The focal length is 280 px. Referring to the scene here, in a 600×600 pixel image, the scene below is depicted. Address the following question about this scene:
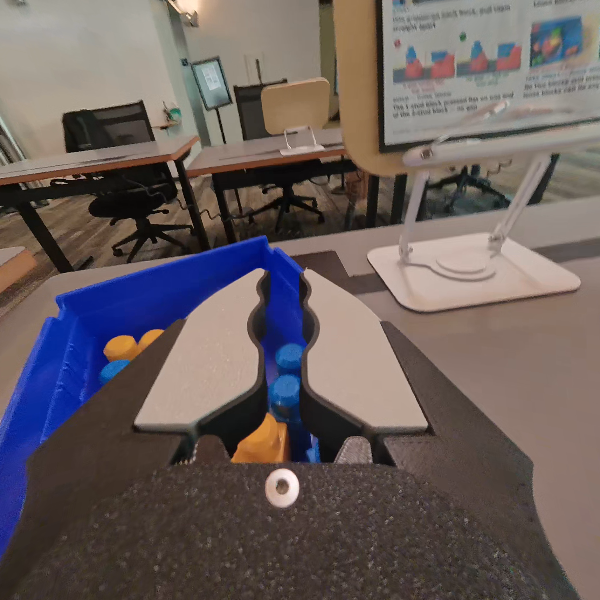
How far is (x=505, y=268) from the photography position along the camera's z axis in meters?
0.398

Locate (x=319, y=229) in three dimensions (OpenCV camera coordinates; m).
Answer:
(0.152, -0.572, 2.244)

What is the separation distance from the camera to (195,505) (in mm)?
47

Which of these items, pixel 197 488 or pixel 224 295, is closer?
pixel 197 488

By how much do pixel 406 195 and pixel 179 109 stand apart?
3147mm

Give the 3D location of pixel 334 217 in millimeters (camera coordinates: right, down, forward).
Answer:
(292, -729, 2436)

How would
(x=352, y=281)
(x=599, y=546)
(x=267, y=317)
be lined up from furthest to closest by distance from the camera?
(x=352, y=281), (x=267, y=317), (x=599, y=546)

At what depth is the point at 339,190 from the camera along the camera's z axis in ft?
9.597

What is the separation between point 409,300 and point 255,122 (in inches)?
90.83

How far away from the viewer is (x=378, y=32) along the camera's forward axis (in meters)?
0.260

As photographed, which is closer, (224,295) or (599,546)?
(224,295)

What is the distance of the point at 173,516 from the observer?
0.045 m

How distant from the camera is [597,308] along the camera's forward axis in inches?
12.94

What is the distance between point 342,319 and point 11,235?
4.284m

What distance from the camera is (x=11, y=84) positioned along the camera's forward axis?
3.233 meters

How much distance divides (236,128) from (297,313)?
515.1cm

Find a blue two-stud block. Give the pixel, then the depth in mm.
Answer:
(284, 386), 207 mm

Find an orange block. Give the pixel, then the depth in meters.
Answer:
[263, 441], 0.176 meters

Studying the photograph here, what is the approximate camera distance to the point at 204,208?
10.153 ft
